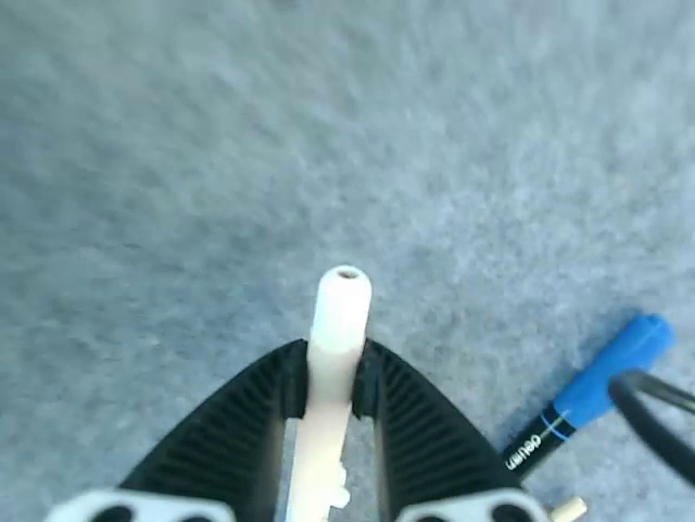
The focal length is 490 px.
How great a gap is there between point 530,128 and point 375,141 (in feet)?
0.132

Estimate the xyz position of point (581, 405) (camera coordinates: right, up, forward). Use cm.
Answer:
(6.7, -4.3, 14.8)

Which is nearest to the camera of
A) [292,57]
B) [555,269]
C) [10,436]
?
[292,57]

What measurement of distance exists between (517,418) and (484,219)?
0.071 meters

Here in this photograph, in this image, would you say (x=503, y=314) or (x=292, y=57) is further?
(x=503, y=314)

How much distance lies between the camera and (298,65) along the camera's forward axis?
0.403 ft

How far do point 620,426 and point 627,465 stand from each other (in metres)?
0.018

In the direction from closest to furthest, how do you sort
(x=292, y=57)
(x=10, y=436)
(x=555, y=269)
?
(x=292, y=57), (x=555, y=269), (x=10, y=436)

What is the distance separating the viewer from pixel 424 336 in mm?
152

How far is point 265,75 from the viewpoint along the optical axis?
124 mm

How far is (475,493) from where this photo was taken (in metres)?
0.079

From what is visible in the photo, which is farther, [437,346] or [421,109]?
[437,346]

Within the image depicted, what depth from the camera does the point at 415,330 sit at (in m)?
0.152

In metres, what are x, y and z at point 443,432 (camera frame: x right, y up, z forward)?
(0.016, -0.033, 0.095)

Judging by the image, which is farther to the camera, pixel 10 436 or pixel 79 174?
pixel 10 436

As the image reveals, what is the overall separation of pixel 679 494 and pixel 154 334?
19.0 centimetres

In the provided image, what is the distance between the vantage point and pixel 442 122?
0.127m

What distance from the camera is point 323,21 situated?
0.119 metres

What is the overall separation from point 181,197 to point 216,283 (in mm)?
27

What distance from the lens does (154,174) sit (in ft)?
0.444

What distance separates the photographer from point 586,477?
0.172 meters

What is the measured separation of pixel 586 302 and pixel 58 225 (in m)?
0.157

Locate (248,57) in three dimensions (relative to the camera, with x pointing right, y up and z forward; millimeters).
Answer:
(-28, 51, 122)
